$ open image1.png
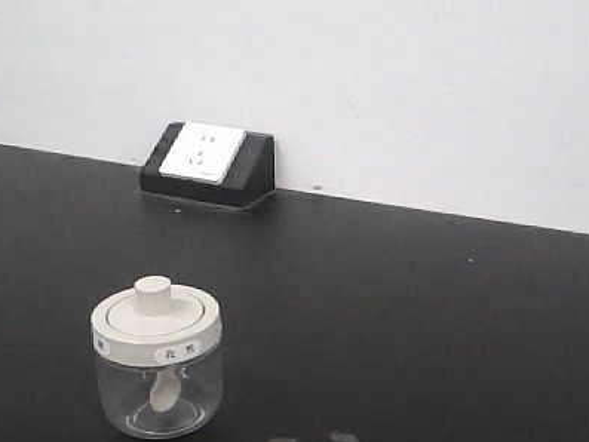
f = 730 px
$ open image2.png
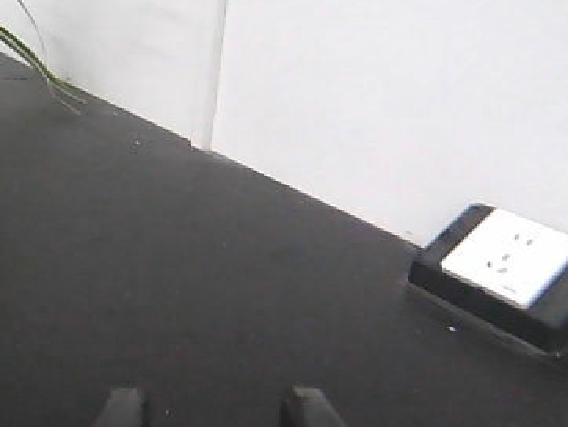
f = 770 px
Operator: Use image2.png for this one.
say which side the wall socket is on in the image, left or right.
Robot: Right
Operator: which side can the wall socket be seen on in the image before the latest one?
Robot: Left
